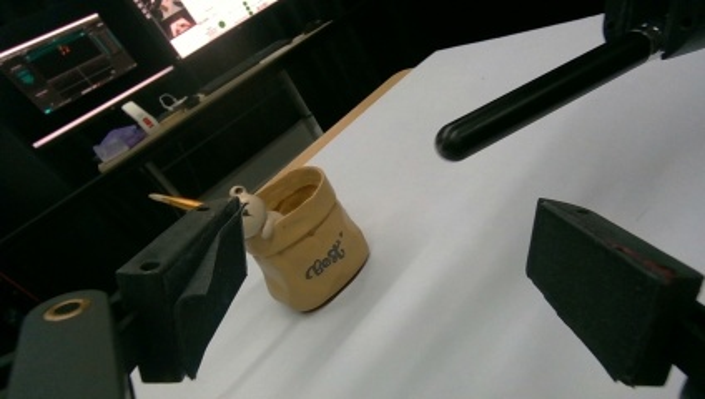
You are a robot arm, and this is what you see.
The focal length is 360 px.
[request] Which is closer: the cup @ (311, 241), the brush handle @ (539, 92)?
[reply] brush handle
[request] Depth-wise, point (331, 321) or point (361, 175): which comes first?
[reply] point (331, 321)
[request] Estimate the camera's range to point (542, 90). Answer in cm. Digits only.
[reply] 11.0
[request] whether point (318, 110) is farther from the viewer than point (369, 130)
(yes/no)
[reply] Yes
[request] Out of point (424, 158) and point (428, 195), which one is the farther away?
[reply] point (424, 158)
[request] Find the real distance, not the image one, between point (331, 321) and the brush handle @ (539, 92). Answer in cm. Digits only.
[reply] 19.5
